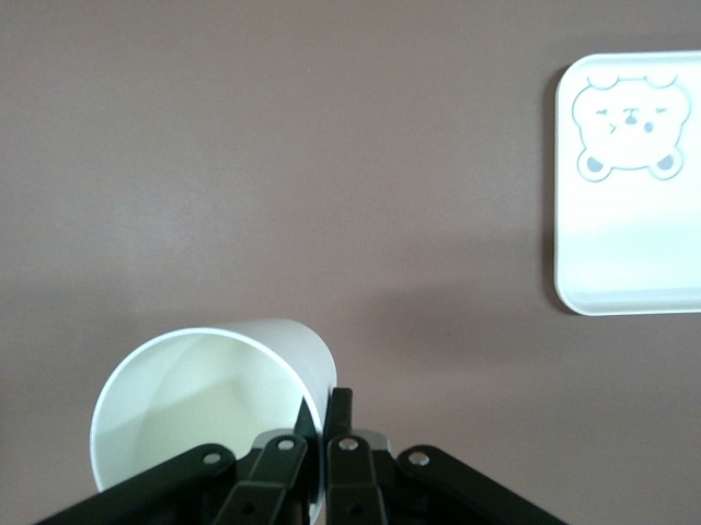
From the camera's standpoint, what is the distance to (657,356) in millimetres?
383

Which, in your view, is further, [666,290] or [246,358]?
[666,290]

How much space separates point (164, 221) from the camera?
375 mm

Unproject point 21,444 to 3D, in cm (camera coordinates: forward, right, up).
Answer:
(39.2, -30.9, -16.5)

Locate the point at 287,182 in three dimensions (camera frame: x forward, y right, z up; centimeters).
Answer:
(37.2, -5.8, 7.5)

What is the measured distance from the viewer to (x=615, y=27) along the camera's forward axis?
0.361 metres

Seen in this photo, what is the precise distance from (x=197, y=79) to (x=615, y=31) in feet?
1.186

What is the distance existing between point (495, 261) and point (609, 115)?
0.522ft

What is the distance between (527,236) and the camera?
1.230ft

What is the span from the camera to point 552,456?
1.283ft

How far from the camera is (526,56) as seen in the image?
1.191 ft

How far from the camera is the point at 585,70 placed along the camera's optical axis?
35.9 cm

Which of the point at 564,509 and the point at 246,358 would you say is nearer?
the point at 246,358

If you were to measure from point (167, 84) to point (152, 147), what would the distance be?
0.055m

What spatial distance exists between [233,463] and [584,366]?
1.202 ft

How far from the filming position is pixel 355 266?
0.378m

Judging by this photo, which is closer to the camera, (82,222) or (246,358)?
(246,358)
